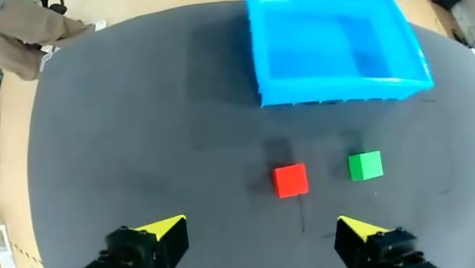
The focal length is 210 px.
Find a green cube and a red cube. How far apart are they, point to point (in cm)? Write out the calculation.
Green cube: at (365, 164), depth ≈ 20.7 cm
Red cube: at (290, 179), depth ≈ 20.0 cm
Difference in the image plane ≈ 8.8 cm
Depth difference = 20.7 − 20.0 = 0.7 cm
Straight-line distance = √(difference in the image plane² + depth difference²) = √(8.8² + 0.7²) = 8.8 cm
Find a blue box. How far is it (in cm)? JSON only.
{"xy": [271, 88], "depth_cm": 17.5}
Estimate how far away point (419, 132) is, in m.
0.252
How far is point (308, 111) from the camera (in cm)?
24.0
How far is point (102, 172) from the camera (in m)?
0.205
